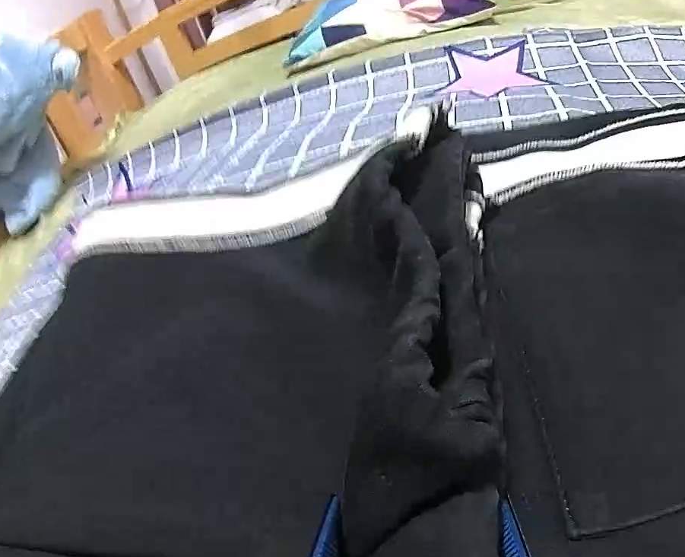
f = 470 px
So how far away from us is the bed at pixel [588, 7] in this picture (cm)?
69.2 centimeters

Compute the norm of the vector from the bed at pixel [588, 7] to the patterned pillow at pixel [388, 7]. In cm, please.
36.6 centimeters

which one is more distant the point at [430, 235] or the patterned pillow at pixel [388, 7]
the patterned pillow at pixel [388, 7]

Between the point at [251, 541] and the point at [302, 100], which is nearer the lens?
the point at [251, 541]

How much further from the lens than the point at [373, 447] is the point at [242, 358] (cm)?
6.7 centimeters

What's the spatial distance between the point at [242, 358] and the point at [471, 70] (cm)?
39.1 centimeters

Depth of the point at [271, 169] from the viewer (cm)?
40.3 centimeters

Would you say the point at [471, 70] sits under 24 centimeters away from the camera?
no

